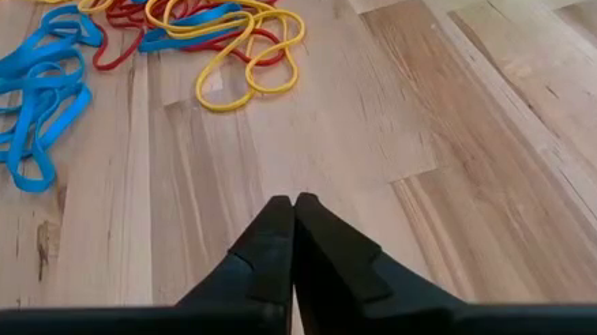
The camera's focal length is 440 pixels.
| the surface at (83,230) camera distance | 19.8 cm |
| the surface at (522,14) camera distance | 24.3 cm |
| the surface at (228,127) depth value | 22.5 cm |
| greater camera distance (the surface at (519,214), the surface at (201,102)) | the surface at (201,102) |
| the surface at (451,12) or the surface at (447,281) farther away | the surface at (451,12) |
